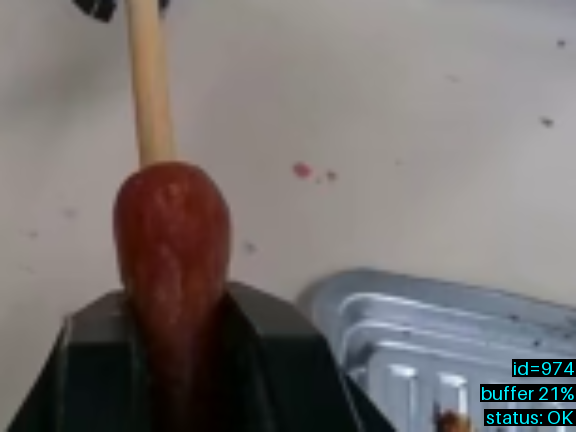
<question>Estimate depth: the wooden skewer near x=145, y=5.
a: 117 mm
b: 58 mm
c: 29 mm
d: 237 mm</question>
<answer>a: 117 mm</answer>
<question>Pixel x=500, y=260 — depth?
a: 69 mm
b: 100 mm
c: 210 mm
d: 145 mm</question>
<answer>c: 210 mm</answer>
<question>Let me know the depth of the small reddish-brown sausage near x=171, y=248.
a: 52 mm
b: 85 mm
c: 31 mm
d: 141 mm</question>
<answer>b: 85 mm</answer>
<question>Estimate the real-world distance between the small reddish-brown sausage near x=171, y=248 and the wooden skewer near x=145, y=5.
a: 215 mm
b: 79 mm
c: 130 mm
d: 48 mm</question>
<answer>d: 48 mm</answer>
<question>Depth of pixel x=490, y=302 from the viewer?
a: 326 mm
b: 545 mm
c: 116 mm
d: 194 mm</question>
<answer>d: 194 mm</answer>
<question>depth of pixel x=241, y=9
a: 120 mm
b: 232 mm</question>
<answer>b: 232 mm</answer>
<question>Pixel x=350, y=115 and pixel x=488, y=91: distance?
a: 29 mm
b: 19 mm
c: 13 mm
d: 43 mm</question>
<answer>d: 43 mm</answer>
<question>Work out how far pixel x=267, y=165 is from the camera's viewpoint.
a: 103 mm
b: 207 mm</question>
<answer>b: 207 mm</answer>
